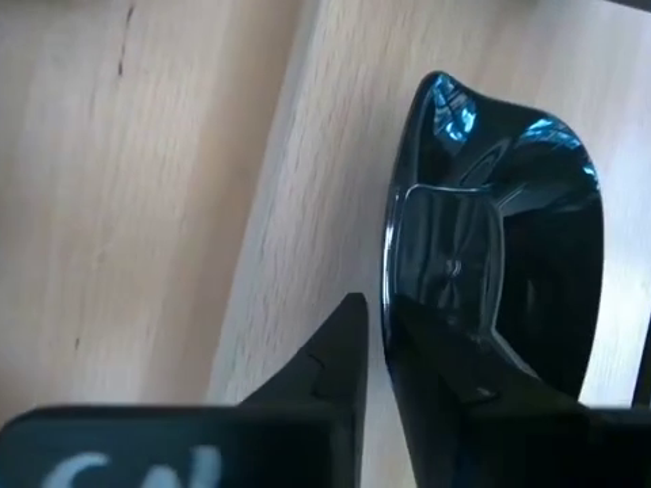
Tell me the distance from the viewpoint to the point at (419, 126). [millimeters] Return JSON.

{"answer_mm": 100}

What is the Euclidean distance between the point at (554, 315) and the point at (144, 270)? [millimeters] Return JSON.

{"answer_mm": 113}

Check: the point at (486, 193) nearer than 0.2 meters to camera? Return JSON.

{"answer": true}

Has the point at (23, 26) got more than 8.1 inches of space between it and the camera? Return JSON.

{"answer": false}

